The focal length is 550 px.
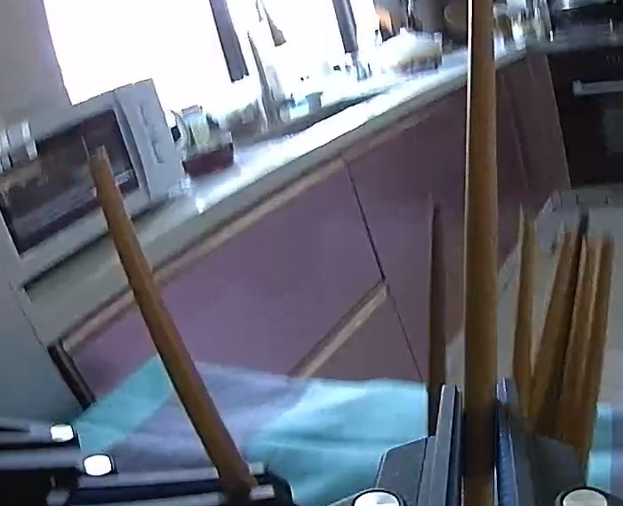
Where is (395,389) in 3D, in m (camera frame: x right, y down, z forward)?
(0.061, 0.102, 0.396)

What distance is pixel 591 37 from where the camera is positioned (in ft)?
6.22

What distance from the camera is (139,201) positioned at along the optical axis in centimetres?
100.6

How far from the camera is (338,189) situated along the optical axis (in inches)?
45.68

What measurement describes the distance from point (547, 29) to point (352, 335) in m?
1.88

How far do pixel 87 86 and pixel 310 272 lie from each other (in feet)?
2.91

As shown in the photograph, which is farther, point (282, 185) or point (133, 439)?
point (282, 185)

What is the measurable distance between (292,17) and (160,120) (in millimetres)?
1257

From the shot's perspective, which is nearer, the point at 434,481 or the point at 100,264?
the point at 434,481

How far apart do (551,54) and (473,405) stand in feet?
7.59

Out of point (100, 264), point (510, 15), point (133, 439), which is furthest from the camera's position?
point (510, 15)

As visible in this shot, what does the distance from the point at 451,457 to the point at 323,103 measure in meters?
1.84

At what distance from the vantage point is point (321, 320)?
1.11 m

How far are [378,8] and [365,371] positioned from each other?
5.384 feet

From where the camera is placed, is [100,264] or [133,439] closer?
[133,439]

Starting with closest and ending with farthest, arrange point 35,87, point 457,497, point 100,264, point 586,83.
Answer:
point 457,497 → point 100,264 → point 35,87 → point 586,83

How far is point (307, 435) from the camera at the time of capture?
383 mm

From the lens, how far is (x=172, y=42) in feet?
5.40

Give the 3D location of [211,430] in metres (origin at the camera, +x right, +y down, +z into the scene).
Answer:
(-0.022, 0.036, 0.109)

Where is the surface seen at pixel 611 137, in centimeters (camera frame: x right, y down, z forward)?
(124.4, -51.2, 203.5)

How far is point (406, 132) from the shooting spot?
1381 millimetres

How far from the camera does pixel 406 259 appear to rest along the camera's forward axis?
136.6 cm

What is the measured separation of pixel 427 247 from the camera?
4.751 feet
